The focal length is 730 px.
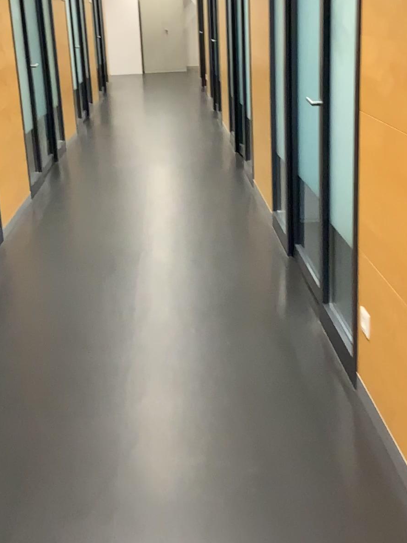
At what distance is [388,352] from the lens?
93.4 inches

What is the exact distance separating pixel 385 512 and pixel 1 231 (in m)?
3.38

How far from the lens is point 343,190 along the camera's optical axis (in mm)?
2814

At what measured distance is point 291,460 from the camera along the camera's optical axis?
8.12ft

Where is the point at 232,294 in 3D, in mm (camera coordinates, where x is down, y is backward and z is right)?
(115, -3844, 154)

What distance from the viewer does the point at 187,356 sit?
10.5 ft

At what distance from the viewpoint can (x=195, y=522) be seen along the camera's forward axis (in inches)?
87.2

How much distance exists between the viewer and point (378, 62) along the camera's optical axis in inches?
88.0

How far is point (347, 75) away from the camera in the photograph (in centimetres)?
271

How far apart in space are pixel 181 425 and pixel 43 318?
1220 millimetres

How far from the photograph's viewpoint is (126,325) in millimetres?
3530

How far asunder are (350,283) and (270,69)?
80.1 inches

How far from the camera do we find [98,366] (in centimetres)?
315

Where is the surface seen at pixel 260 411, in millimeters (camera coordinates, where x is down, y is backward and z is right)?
(511, -2768, 211)

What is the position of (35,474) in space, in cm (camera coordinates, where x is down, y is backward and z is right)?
(65, -245, -54)
